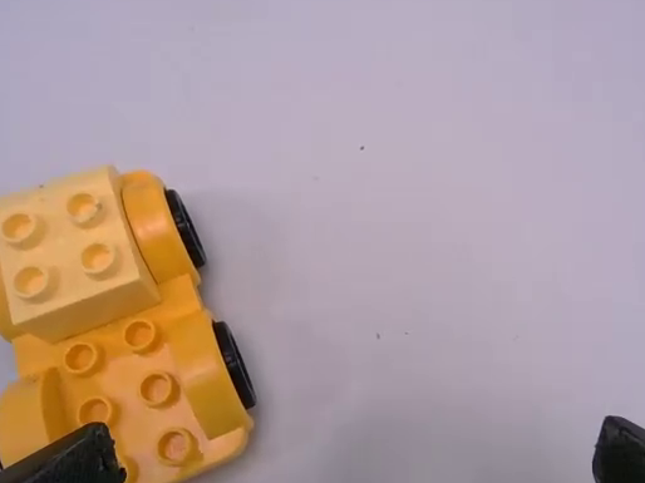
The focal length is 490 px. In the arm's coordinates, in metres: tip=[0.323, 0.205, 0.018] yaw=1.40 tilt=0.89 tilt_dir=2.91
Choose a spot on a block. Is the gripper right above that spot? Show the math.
Block: at (77, 275)
Spot straight below the gripper: (342, 465)
Gap right in the image: about -0.069 m
Gap up in the image: about 0.043 m
Image right, in the arm's axes = (cos(yaw), sin(yaw)) = (cos(1.40), sin(1.40)) = (0.170, 0.985)
Image up, in the arm's axes = (-sin(yaw), cos(yaw)) = (-0.985, 0.170)
Move = gap right * image right + gap up * image up = -0.069 * (0.170, 0.985) + 0.043 * (-0.985, 0.170) = (-0.054, -0.061) m
Goal = tip + move = (0.323, 0.205) + (-0.054, -0.061) = (0.269, 0.144) m
Distance to move = sqrt((-0.054)^2 + (-0.061)^2) = 0.081 m
Lined up (within 0.02 m)? 0.081 >= 0.02, so no
